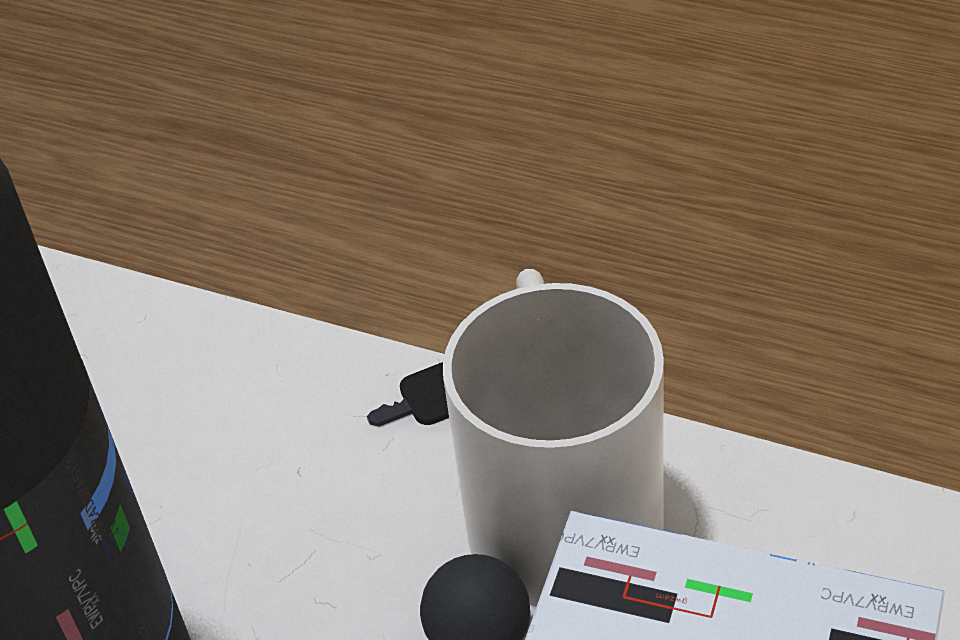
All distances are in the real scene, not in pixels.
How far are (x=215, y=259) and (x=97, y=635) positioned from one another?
1.52 meters

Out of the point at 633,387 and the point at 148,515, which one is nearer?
the point at 633,387

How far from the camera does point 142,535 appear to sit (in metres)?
0.53

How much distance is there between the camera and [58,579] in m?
0.49

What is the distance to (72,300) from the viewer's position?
73.7 centimetres

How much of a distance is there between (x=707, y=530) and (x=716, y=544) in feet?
0.33

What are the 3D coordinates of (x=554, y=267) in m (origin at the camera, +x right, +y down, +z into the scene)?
(0.090, -0.064, 1.950)

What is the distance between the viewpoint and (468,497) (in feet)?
1.91

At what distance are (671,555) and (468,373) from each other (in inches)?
4.35

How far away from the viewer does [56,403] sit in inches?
18.05

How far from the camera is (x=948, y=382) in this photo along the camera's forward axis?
177.5 centimetres

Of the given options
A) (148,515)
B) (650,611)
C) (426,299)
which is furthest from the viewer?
(426,299)

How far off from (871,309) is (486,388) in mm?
1335

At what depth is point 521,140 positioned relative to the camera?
2.12 meters

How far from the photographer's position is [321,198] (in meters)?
2.07

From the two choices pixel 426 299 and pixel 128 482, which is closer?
pixel 128 482

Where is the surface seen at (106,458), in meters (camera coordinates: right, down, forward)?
(-0.115, 0.043, 0.497)
